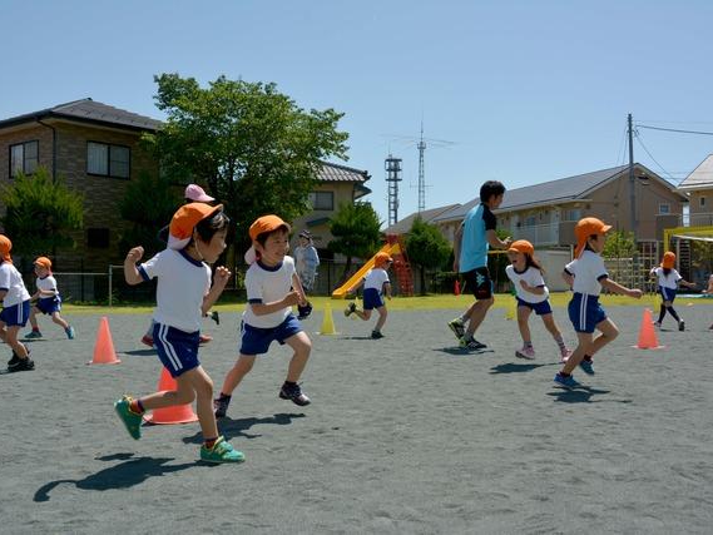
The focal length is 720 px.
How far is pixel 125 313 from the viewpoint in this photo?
22048mm

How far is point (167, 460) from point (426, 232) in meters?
39.6

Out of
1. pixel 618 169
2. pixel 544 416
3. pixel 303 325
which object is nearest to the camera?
pixel 544 416

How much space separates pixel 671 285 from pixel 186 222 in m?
13.5

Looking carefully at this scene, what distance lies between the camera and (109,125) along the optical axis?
3220 centimetres

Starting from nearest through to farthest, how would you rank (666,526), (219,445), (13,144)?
(666,526) → (219,445) → (13,144)

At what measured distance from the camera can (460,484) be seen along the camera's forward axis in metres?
3.89

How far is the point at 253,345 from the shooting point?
5.90 meters

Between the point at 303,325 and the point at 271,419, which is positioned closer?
the point at 271,419

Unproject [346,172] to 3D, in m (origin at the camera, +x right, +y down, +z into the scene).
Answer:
(-0.65, -6.19, 46.84)

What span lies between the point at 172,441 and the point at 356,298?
2710 centimetres

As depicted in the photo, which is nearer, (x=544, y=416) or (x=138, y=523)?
(x=138, y=523)

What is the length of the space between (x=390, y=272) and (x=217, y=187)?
44.8ft

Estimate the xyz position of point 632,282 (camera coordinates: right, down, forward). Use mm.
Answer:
(15072, 822, 39472)

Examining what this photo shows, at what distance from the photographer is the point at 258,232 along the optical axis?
19.0 feet

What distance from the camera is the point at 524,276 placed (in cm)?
985

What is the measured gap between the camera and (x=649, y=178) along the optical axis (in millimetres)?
51999

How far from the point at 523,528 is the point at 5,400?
5343 mm

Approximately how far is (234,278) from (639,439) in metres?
32.5

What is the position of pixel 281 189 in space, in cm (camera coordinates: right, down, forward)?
(-356, -368, 3414)

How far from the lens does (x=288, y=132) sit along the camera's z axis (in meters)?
33.6

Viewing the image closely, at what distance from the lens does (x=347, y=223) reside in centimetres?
4003

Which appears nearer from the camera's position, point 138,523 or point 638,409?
point 138,523
